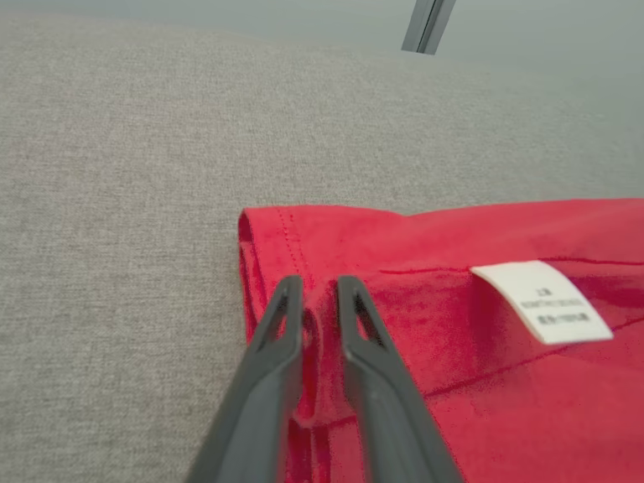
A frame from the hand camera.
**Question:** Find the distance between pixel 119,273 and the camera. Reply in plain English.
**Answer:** About 15.4 centimeters.

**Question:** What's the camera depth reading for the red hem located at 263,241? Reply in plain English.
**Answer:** It's roughly 15.0 centimeters from the lens.

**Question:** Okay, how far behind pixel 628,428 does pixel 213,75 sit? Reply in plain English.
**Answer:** 13.4 centimeters more distance.

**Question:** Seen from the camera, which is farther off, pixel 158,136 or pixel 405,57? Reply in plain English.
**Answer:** It would be pixel 405,57.

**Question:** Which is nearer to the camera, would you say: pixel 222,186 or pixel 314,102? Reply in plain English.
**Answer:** It's pixel 222,186.

